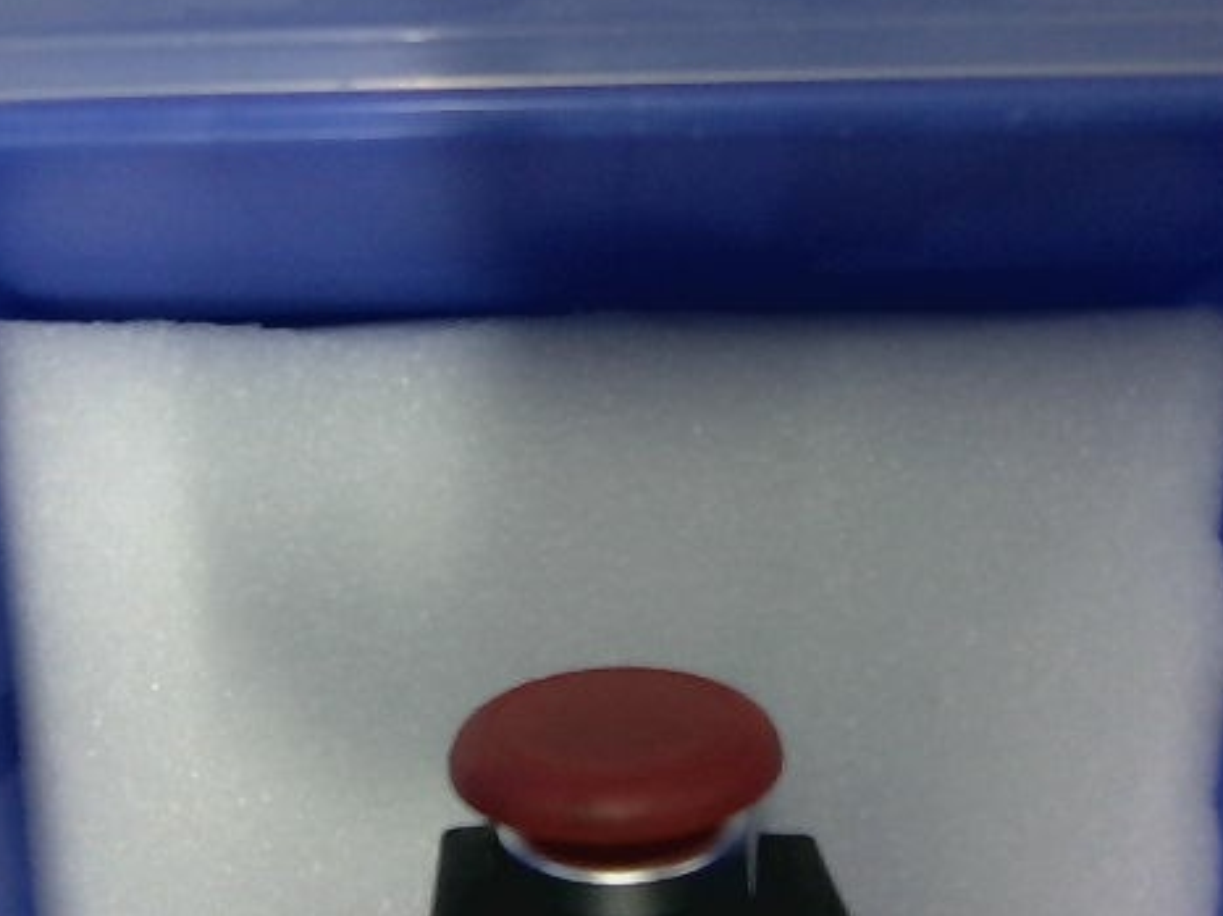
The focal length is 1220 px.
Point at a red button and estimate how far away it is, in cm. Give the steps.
Location: (618, 765)
Opposite edges: (450, 766), (780, 766)
Apparent span = 780 - 450 = 330 px
True span: about 3.8 cm
Distance = focal length * true span / apparent span = 1220 * 3.8 / 330 = 14.0 cm
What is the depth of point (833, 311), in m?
0.167
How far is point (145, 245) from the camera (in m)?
0.149
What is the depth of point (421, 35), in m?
0.129
